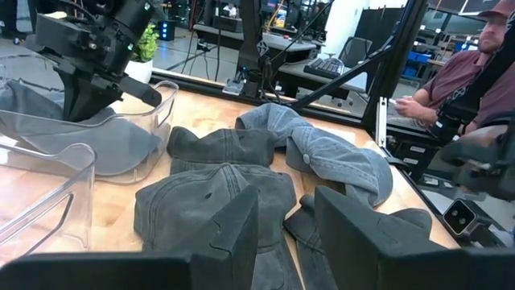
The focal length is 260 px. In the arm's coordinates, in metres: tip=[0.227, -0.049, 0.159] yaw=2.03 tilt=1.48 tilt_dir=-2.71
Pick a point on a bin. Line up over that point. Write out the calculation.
Bin: pixel (164, 109)
Going straight down, the gripper lands: below the picture
Offset right in the picture ≈ -0.138 m
Offset up in the picture ≈ 0.286 m
Picture right, in the arm's axes = (cos(yaw), sin(yaw)) = (cos(2.03), sin(2.03)) = (-0.443, 0.896)
Picture up, in the arm's axes = (-sin(yaw), cos(yaw)) = (-0.896, -0.443)
Move = offset right × picture right + offset up × picture up = -0.138 × (-0.443, 0.896) + 0.286 × (-0.896, -0.443) = (-0.195, -0.250) m
Target = tip + move = (0.227, -0.049) + (-0.195, -0.250) = (0.032, -0.299) m
Distance to move = √((-0.195)² + (-0.250)²) = 0.317 m
Lined up to begin with (within 0.02 m)? 0.317 ≥ 0.02, so no
